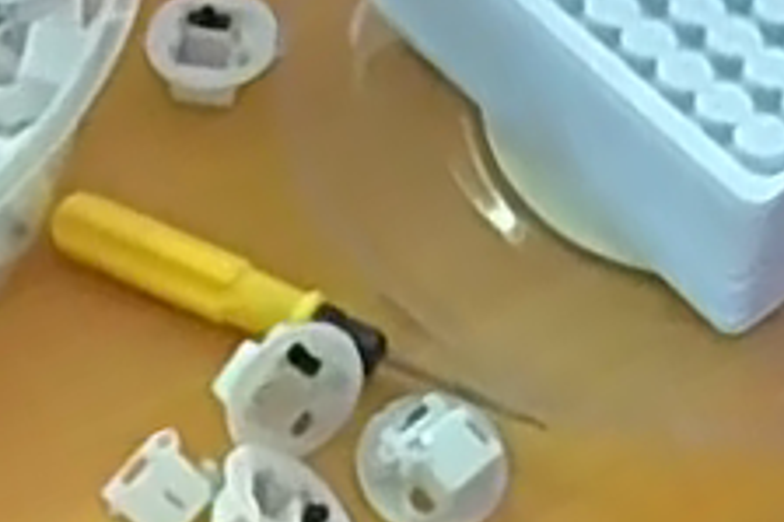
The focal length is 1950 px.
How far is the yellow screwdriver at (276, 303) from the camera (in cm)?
44.1
